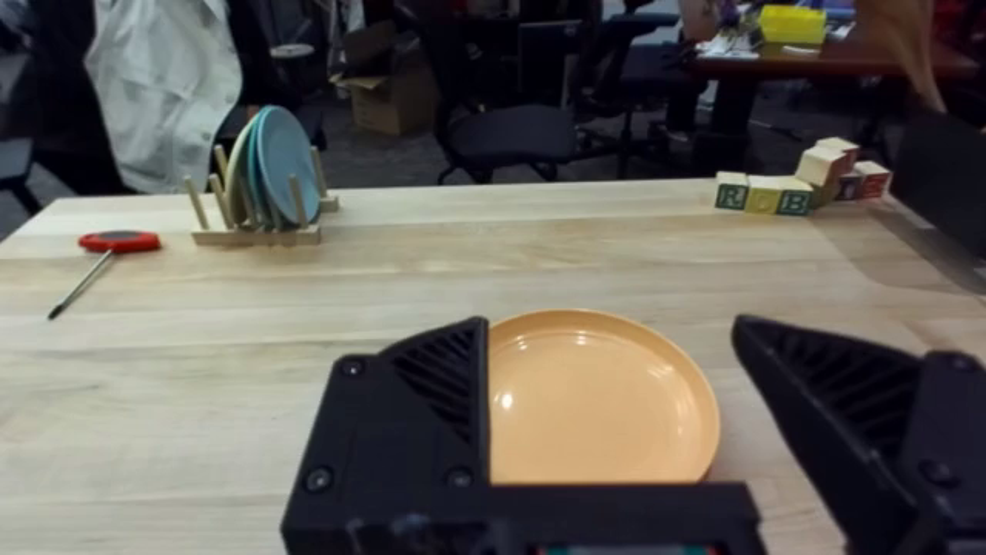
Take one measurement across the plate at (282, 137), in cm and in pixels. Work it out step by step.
Actual span ≈ 11.6 cm
Opposite edges: (277, 107), (296, 223)
Span in the image = √((296 - 277)² + (223 - 107)²) = 118 px
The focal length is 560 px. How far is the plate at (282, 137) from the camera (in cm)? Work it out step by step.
Distance from the camera = focal length × actual span / span in the image = 560 × 11.6 / 118 = 55.1 cm
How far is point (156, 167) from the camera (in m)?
1.246
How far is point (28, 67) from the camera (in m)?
1.189
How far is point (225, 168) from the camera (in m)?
0.535
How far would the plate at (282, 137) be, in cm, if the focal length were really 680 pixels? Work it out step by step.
Distance from the camera = focal length × actual span / span in the image = 680 × 11.6 / 118 = 66.8 cm
